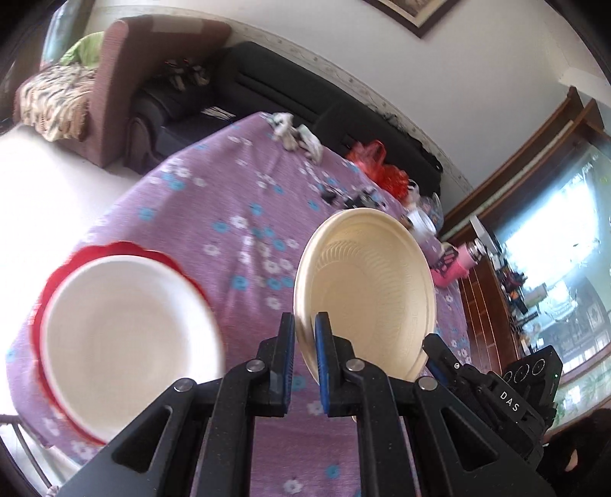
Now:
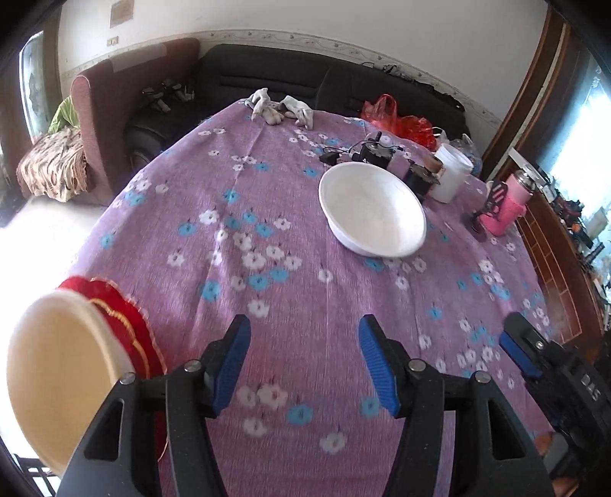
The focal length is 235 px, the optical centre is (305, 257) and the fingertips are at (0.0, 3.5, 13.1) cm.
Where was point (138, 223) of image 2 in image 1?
[177, 207]
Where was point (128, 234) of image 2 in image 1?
[168, 215]
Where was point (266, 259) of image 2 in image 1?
[280, 268]
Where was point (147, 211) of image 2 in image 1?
[185, 199]
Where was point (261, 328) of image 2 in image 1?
[274, 317]
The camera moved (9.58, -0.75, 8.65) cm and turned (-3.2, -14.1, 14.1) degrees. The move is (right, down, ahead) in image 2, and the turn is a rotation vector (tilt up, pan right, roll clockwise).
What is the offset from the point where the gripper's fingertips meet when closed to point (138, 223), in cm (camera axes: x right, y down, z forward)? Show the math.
Match in image 1: (177, 207)
Lens distortion: too large to triangulate
Depth ≈ 24.7 cm
Right of the camera ≈ -21.6 cm
Down from the camera ≈ -4.4 cm
From the fingertips = (right, down, depth) - fingertips = (-21.6, -4.4, 24.7) - (0.0, 3.5, 13.1) = (-21.6, -7.9, 11.6) cm
Would closing now pinch that exact spot? no
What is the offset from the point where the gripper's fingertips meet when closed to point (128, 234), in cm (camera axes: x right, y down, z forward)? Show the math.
Match in image 1: (168, 215)
Lens distortion: too large to triangulate
Depth ≈ 23.5 cm
Right of the camera ≈ -22.3 cm
Down from the camera ≈ -2.9 cm
From the fingertips = (right, down, depth) - fingertips = (-22.3, -2.9, 23.5) - (0.0, 3.5, 13.1) = (-22.3, -6.4, 10.4) cm
Would closing now pinch that exact spot? no
